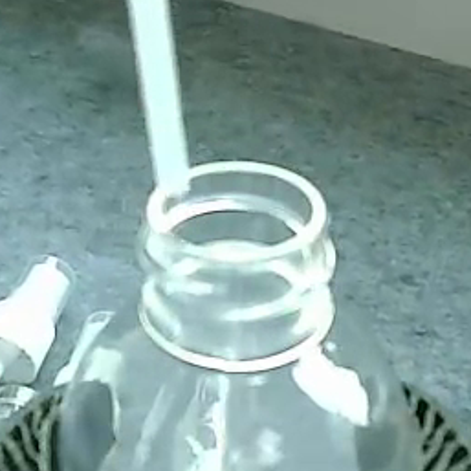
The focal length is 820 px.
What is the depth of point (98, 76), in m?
0.420
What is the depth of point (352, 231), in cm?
33.5
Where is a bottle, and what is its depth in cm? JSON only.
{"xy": [237, 446], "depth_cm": 10.1}
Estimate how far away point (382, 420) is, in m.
0.108
